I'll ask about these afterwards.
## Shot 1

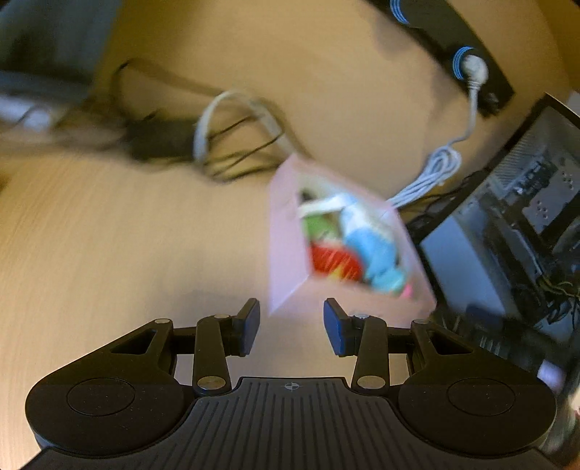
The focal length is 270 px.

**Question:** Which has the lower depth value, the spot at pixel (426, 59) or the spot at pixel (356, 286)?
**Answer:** The spot at pixel (356, 286).

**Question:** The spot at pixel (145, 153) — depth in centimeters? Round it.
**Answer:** 27 cm.

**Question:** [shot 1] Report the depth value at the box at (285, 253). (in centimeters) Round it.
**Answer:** 27 cm.

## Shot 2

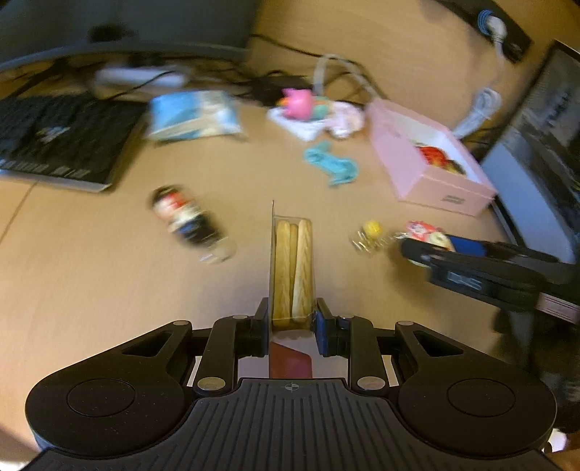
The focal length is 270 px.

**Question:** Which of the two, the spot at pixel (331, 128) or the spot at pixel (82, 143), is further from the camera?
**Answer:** The spot at pixel (331, 128).

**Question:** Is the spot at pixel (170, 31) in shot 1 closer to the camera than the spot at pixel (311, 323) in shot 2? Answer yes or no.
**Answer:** No.

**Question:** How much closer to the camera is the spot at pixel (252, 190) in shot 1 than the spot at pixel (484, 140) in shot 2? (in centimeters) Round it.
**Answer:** 15 cm.

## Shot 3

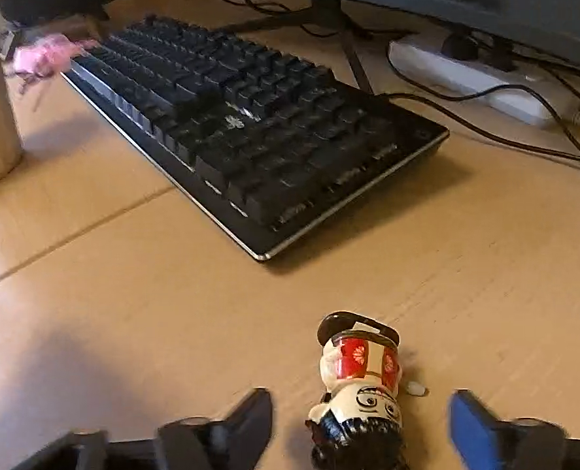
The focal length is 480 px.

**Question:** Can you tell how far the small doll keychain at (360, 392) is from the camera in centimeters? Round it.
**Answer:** 15 cm.

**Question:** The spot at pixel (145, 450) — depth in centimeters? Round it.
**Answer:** 9 cm.

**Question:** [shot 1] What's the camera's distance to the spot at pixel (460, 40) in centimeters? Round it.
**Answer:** 25 cm.

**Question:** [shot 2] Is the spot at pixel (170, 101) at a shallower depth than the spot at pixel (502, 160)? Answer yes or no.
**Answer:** Yes.

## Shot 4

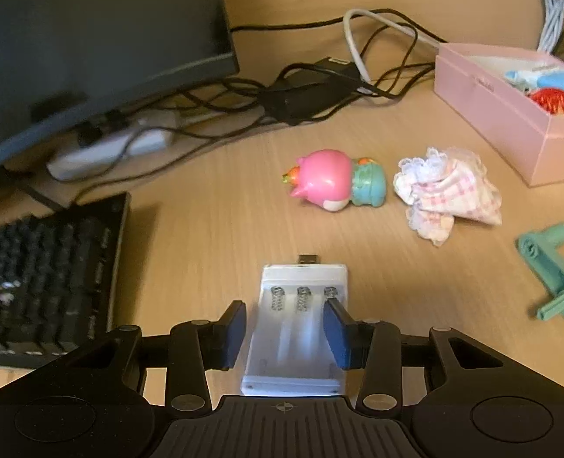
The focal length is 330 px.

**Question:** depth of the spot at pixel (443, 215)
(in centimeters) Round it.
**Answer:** 19 cm.

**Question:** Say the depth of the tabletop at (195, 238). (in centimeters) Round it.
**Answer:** 24 cm.

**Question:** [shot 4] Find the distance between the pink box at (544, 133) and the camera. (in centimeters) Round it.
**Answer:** 18 cm.

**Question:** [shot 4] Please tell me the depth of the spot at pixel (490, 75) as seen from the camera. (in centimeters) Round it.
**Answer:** 23 cm.

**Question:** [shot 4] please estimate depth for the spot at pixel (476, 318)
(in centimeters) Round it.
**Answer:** 16 cm.

